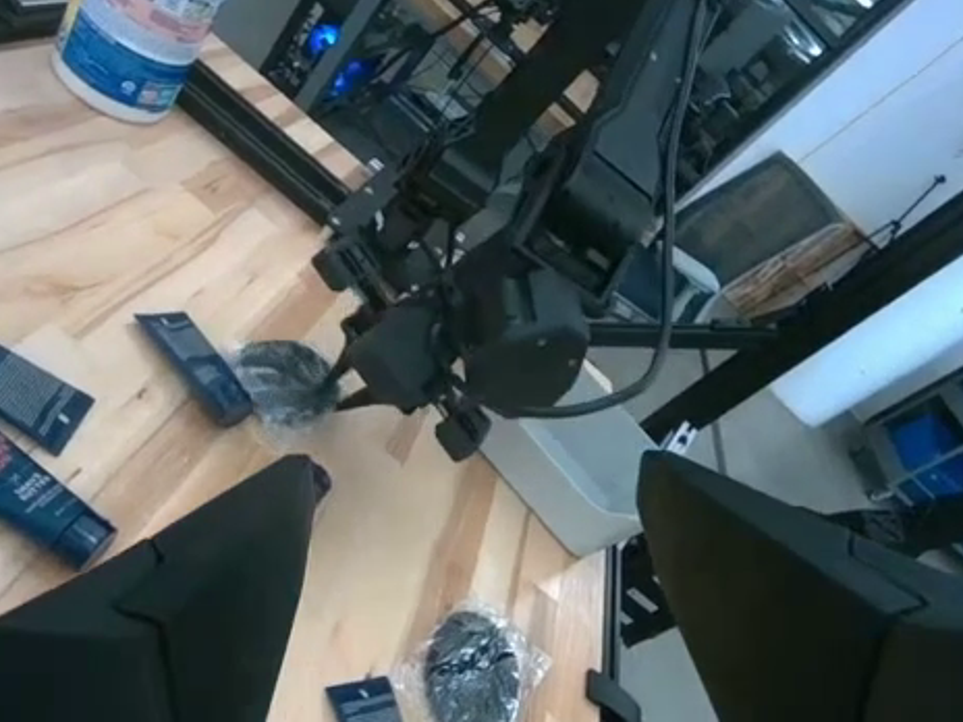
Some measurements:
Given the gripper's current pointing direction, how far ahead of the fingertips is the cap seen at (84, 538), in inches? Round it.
Approx. 8 in.
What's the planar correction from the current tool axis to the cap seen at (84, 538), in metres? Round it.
The gripper should go 0.18 m to the left and 0.15 m down.
